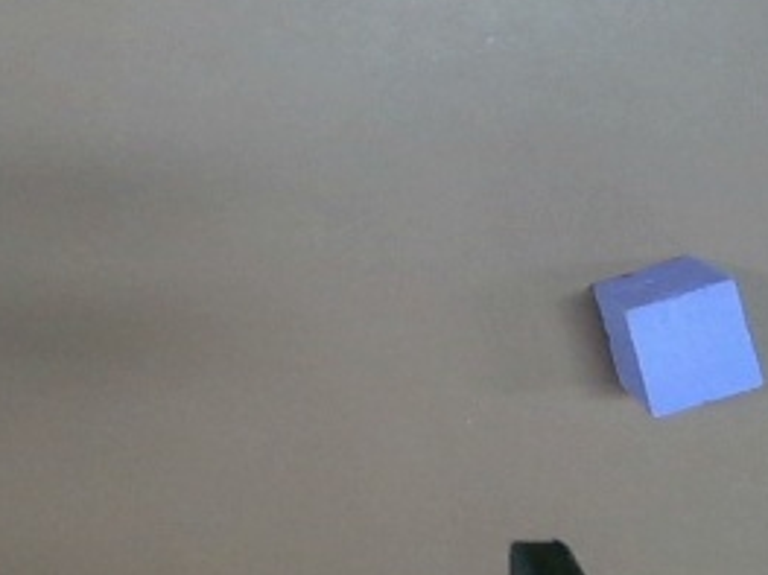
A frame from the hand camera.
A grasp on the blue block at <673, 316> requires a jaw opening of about 6.7cm.
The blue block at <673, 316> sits 56.8cm from the camera.
